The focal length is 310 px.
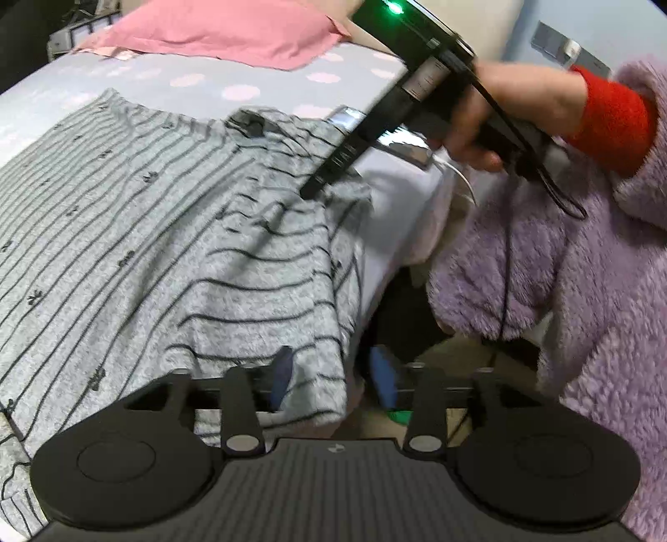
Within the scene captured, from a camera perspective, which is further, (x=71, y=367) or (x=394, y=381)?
(x=71, y=367)

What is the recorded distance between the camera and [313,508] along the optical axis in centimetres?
4.3

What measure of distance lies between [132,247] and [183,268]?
0.171 ft

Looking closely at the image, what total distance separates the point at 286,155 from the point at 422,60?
175 mm

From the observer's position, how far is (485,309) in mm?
242

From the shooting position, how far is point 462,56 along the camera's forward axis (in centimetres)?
14.0

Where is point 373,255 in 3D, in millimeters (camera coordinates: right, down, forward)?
(32, -19, 242)

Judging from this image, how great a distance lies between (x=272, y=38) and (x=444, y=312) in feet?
2.12

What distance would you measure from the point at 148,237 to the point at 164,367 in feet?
0.36

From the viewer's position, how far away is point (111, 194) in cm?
23.5

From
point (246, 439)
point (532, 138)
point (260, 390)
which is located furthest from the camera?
point (532, 138)

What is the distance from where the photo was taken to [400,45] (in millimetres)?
144

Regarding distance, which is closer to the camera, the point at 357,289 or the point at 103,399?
the point at 103,399

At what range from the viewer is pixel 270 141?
301mm

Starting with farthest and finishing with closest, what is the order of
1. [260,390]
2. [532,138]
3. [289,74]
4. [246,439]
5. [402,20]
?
[289,74]
[532,138]
[402,20]
[260,390]
[246,439]

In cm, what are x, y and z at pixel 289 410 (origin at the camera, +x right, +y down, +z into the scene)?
(-2.4, 7.2, 16.1)

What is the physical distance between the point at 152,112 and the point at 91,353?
1.008 ft

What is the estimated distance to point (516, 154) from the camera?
0.566 ft

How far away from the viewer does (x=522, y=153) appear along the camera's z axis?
0.17 m

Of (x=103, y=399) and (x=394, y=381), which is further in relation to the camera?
(x=103, y=399)

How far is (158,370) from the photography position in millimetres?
158

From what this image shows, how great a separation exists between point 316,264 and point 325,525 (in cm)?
18.2

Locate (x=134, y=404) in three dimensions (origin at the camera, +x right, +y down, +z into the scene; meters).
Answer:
(-0.056, 0.035, 0.070)
